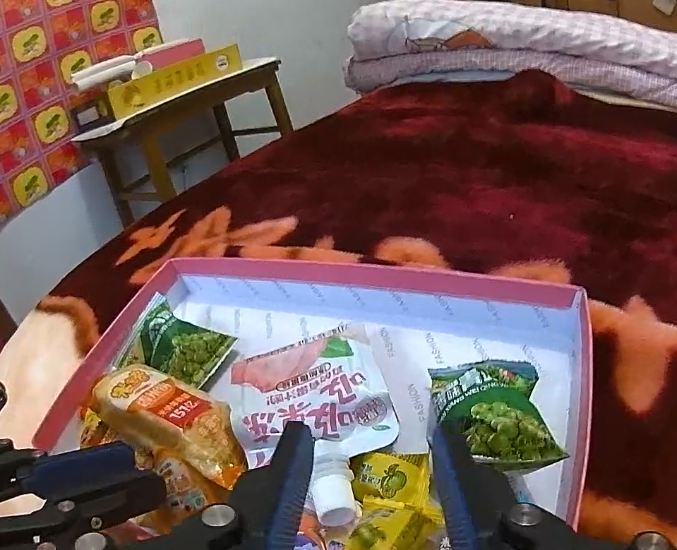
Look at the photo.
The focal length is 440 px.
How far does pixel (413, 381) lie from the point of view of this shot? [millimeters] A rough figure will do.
211 mm

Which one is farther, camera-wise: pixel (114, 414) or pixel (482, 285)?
Pixel (482, 285)

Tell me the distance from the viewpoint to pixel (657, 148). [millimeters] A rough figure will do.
424 mm

